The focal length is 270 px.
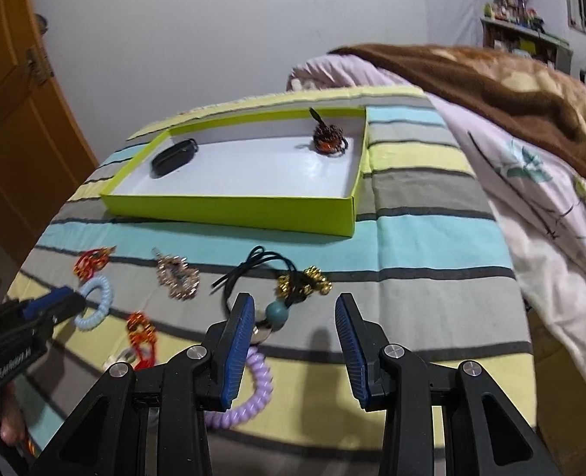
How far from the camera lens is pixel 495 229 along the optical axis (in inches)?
6.15

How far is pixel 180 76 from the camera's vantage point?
1048mm

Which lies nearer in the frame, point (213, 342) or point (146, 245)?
point (213, 342)

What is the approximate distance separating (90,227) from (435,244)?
1.208 feet

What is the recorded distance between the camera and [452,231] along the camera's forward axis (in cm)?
16.3

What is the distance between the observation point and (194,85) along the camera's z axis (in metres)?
1.103

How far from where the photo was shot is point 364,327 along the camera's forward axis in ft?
0.299

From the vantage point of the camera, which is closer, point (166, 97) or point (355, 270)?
point (355, 270)

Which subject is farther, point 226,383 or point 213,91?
point 213,91

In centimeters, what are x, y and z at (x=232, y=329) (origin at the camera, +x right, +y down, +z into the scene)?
(-2.2, 3.3, 9.0)

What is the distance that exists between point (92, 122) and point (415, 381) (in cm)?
157.6

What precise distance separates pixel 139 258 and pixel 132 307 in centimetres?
5.3

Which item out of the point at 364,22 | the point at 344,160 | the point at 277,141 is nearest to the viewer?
the point at 344,160

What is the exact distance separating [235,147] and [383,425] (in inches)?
12.19

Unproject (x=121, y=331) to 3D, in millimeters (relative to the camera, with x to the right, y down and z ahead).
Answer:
(-128, 71, 161)

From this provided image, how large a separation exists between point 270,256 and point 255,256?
0.011m

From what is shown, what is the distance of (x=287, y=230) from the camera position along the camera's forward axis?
0.195 m

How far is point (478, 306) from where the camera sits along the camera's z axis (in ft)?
0.409

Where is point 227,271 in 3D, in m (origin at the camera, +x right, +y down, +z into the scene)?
(-0.046, 0.024, 0.183)

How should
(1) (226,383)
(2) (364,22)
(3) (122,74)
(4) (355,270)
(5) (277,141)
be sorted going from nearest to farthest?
(1) (226,383), (4) (355,270), (5) (277,141), (3) (122,74), (2) (364,22)

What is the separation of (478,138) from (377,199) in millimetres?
266

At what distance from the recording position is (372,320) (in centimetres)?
13.9

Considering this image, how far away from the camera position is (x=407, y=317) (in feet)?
0.438
